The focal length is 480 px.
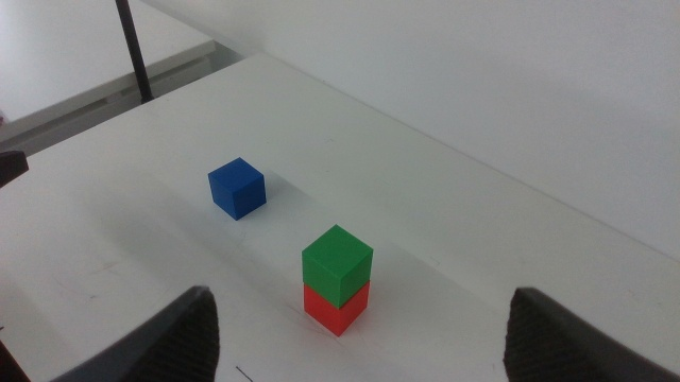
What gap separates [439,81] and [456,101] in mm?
39

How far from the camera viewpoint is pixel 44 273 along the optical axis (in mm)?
549

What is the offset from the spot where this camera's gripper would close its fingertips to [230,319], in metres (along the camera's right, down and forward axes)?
(-0.118, 0.104, 0.397)

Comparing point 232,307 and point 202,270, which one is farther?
point 202,270

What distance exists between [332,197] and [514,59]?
0.298 metres

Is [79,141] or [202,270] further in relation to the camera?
[79,141]

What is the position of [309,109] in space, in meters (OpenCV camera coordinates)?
(-0.040, -0.143, 0.816)

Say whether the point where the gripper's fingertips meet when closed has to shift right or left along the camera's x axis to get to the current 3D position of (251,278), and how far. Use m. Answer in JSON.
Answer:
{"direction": "left", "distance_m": 0.102}

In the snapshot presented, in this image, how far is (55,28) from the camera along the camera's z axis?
0.977 metres

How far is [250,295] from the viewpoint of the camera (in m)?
0.540

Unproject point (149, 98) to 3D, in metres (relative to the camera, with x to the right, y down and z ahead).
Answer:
(-0.334, -0.174, 0.876)

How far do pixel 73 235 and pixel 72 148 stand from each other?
179 mm

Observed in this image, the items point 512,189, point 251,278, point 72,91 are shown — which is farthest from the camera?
point 72,91

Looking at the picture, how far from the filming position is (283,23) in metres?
0.876

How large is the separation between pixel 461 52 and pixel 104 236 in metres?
0.525

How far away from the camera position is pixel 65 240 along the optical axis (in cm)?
58.5

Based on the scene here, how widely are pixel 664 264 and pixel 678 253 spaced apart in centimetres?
2.3

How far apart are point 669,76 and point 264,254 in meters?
0.492

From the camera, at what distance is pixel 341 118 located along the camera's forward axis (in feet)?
2.641

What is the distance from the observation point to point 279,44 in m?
0.910

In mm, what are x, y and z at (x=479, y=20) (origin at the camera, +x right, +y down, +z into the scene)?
(189, -224, 623)

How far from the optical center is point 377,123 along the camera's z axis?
2.618 feet

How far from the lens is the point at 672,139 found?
54.4 centimetres

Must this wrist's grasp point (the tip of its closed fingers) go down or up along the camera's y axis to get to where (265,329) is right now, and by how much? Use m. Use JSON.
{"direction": "down", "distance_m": 0.113}

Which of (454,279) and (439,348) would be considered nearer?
(439,348)

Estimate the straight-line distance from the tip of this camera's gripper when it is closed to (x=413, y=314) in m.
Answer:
0.437

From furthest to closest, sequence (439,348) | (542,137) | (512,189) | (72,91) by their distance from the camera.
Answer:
(72,91) > (512,189) > (542,137) > (439,348)
